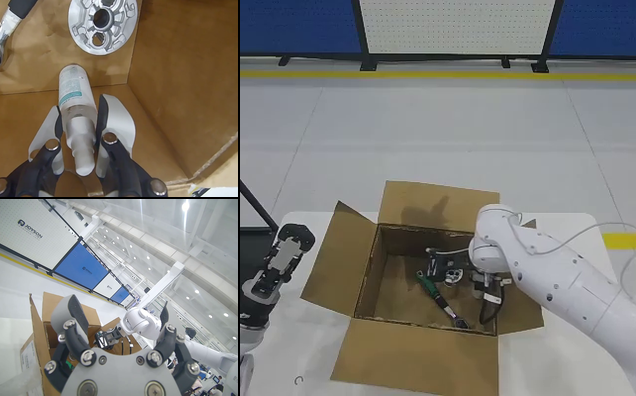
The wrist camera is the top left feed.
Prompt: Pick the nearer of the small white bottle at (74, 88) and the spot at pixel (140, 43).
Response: small white bottle at (74, 88)

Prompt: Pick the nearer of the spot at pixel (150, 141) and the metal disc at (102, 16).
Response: metal disc at (102, 16)

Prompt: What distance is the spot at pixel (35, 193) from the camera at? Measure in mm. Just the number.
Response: 55

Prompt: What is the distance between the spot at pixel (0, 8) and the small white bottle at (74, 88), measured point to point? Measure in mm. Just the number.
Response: 118

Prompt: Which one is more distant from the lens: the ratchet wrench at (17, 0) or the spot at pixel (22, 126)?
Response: spot at pixel (22, 126)

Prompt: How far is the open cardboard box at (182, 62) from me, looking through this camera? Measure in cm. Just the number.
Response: 12.8

